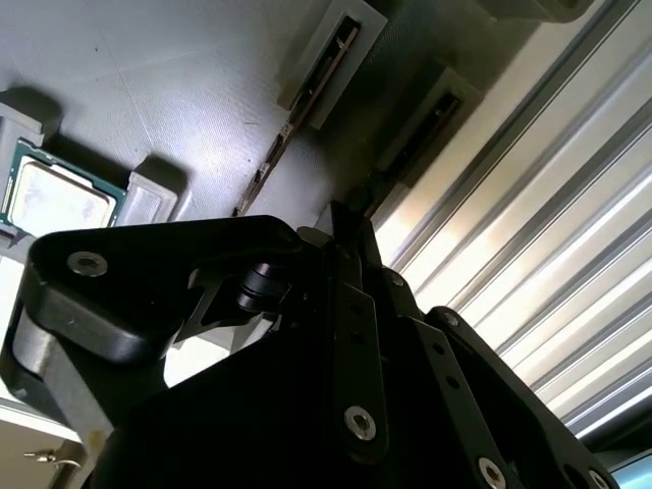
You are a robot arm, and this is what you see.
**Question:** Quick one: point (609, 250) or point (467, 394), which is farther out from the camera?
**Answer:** Point (609, 250) is more distant.

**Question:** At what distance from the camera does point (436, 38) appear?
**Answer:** Looks like 133 mm.

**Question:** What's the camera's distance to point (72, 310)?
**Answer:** Maybe 67 mm.

